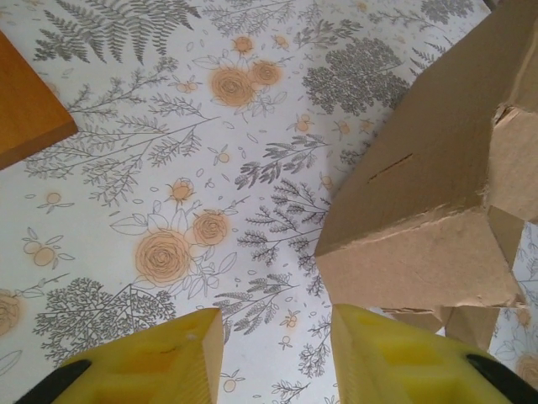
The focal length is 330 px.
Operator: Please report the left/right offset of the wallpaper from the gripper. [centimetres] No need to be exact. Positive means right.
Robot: -4
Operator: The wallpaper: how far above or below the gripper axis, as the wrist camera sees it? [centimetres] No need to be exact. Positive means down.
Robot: -1
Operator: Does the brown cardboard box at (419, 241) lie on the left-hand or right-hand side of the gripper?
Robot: right
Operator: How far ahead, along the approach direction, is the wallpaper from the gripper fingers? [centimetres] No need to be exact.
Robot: 24
